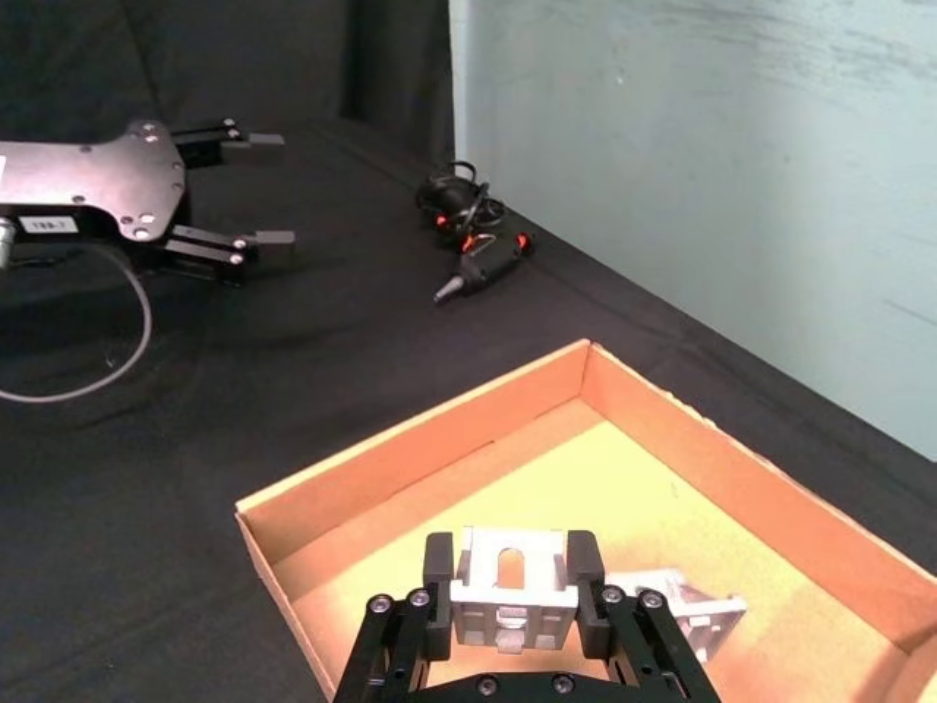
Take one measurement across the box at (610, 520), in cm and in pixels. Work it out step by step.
Actual span: about 25.4 cm
Edges: (237, 517), (855, 523)
Apparent span = sqrt((855 - 237)^2 + (523 - 517)^2) = 618 px
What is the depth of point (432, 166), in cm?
63.8
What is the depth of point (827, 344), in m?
0.63
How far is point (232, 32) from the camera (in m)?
0.72
